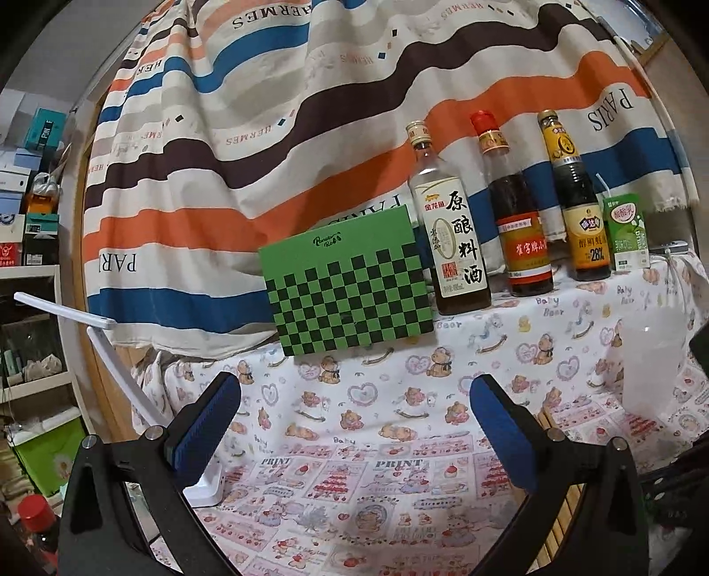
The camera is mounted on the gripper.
what depth is the chopsticks at pixel (547, 420) at
A: 0.236 m B: 0.128 m
Answer: A: 0.236 m
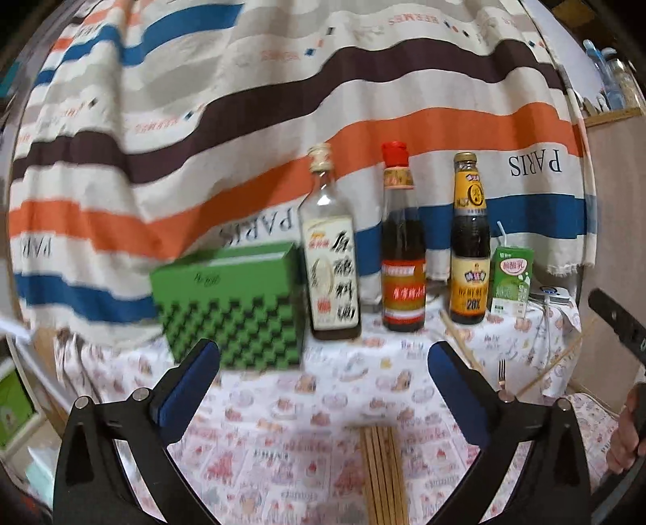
what depth is the fork at pixel (502, 374) at
A: 0.058 m B: 0.158 m C: 0.096 m D: 0.261 m
Answer: D: 0.261 m
